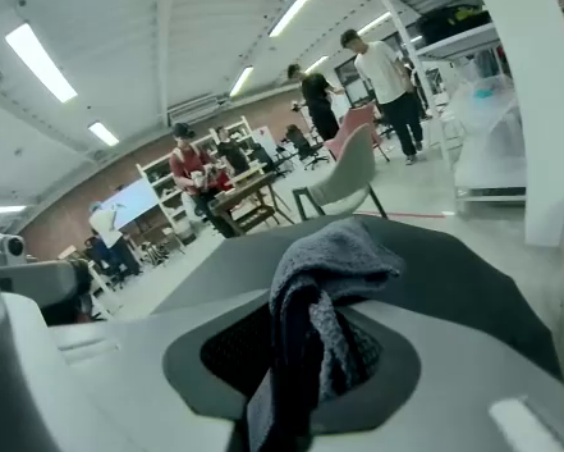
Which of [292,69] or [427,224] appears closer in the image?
[427,224]

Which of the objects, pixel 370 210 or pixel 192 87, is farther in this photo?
pixel 192 87

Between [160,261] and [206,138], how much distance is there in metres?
3.162

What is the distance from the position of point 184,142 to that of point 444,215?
248.7cm

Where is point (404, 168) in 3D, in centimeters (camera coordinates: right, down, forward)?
(147.1, -65.8, 197.6)

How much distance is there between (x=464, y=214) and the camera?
959 mm

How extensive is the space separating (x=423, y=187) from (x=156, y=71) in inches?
160.79

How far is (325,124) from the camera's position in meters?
2.443

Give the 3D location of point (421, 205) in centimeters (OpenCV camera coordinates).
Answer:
(111.1, -13.4, 131.7)

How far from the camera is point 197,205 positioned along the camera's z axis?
213.4 cm

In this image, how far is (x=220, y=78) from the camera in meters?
3.735

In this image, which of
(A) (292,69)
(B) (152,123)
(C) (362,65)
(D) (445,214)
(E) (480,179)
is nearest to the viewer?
(E) (480,179)

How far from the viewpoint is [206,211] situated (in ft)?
7.132

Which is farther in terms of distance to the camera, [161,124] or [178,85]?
[161,124]

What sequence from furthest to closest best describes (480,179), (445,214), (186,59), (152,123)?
(152,123)
(186,59)
(445,214)
(480,179)

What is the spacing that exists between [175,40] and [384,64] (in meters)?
2.811

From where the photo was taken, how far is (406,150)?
79.32 inches

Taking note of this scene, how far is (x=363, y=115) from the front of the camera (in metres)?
1.886

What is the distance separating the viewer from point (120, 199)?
394.7 cm

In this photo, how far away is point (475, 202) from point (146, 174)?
5.637 meters

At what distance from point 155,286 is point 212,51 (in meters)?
4.010

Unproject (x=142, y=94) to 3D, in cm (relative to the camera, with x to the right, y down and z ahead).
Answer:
(-265.8, -230.0, 267.8)

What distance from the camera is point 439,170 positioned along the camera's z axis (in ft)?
4.992
